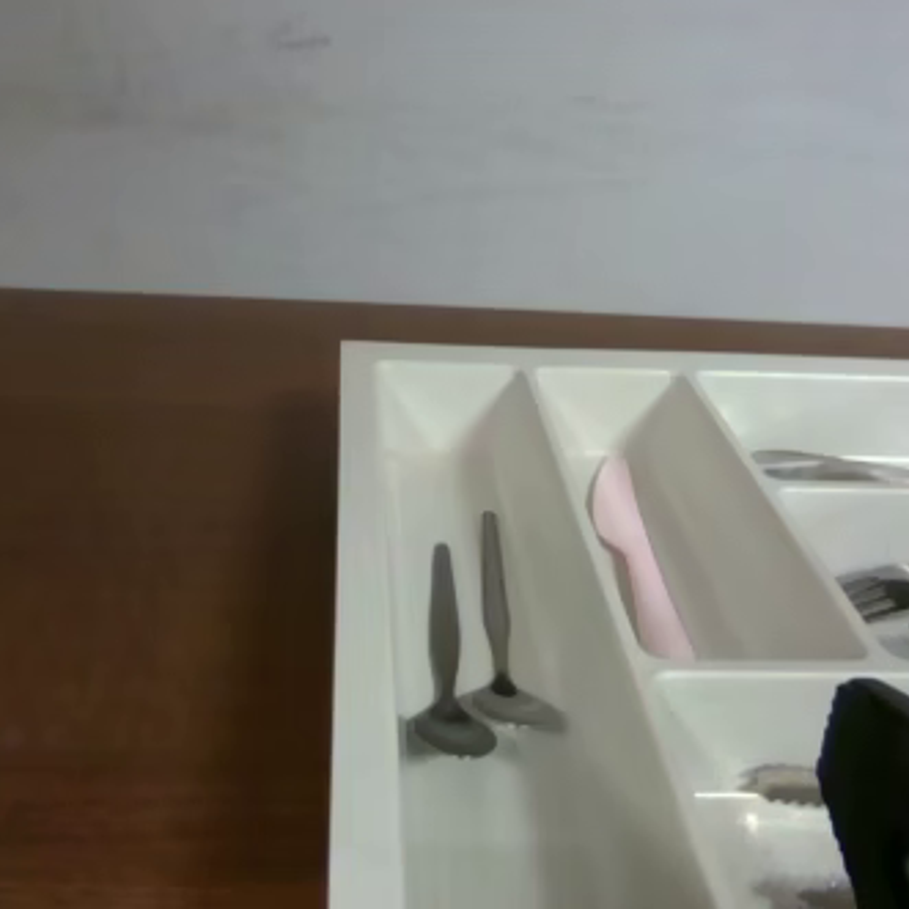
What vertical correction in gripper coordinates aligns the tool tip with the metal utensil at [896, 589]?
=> down: 154 mm
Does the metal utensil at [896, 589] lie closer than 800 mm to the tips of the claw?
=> yes
